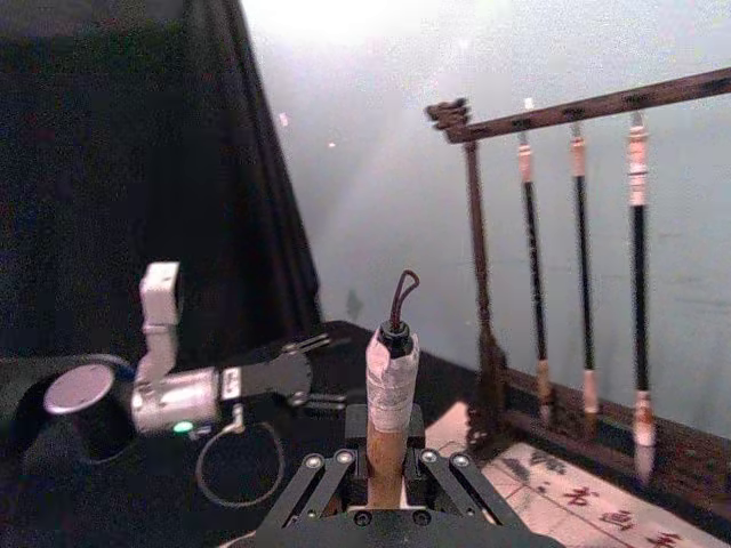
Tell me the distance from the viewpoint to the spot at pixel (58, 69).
The depth is 83.3 centimeters.
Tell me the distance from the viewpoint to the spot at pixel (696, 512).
The depth is 37.0 centimeters.
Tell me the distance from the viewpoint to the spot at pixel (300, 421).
The depth is 62.8 centimeters.
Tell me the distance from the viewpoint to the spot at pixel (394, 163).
The depth is 70.6 centimeters.
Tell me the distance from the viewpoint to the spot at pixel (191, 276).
The depth is 98.2 centimeters.
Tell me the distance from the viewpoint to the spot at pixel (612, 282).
The depth is 46.0 centimeters.
